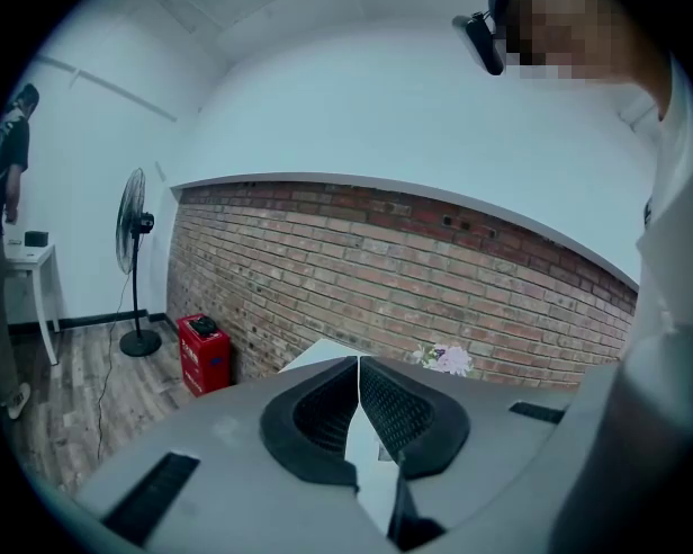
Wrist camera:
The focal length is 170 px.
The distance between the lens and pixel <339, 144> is 57.4 centimetres.
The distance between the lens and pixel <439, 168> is 47.2 centimetres.
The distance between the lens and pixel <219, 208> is 98.8 centimetres.
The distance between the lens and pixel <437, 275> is 61.3 centimetres.
